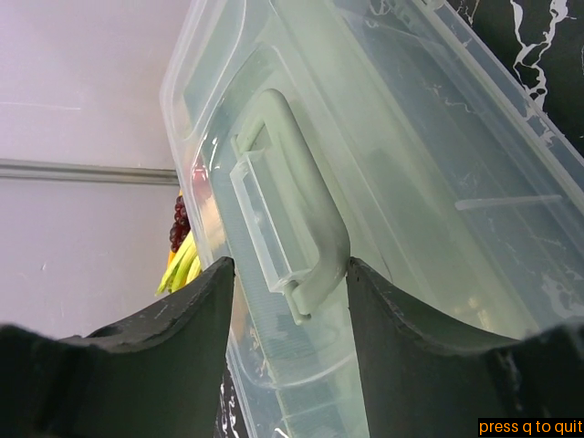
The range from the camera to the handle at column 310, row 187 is one hundred sixty-four millimetres.
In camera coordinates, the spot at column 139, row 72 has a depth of five hundred sixteen millimetres.
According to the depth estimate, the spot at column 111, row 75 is five hundred eleven millimetres from the camera.
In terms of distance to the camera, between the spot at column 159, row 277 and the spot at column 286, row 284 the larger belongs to the spot at column 159, row 277.
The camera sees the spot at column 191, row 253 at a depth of five hundred seventy-one millimetres.
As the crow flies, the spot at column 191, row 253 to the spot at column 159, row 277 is two hundred eighty-six millimetres.
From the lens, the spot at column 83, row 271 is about seven hundred twenty millimetres away.
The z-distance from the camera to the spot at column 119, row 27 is four hundred thirty-three millimetres.
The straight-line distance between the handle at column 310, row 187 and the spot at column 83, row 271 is seven hundred seventeen millimetres.
